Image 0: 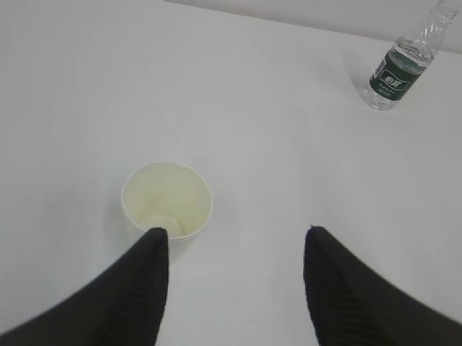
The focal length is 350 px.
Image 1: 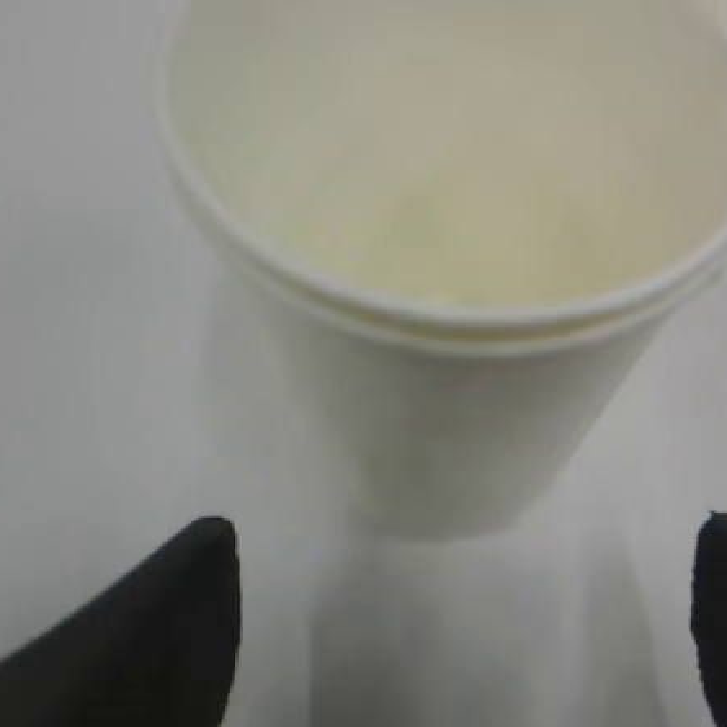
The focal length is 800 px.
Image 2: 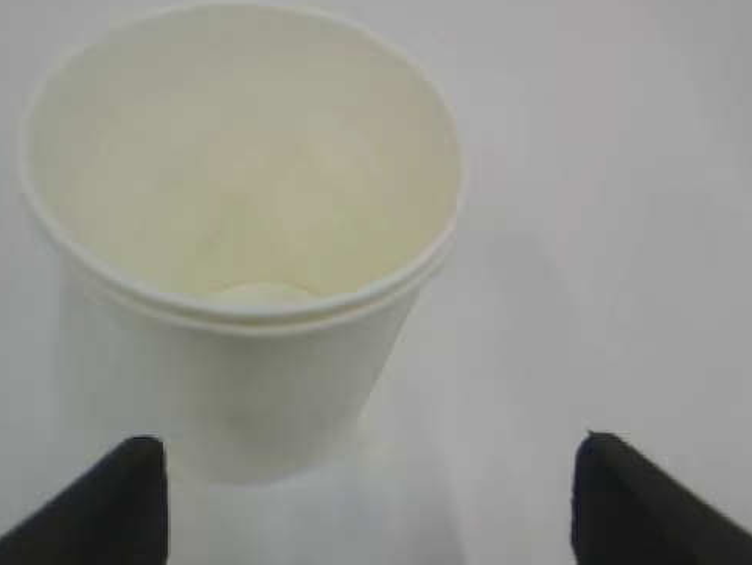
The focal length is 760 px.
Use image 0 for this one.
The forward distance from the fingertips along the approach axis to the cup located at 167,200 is 203mm.
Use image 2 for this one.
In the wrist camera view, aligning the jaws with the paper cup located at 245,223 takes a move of 30mm to the left and 22mm up.
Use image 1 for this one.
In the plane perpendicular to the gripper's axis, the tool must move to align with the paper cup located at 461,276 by 1mm to the left and 29mm up.
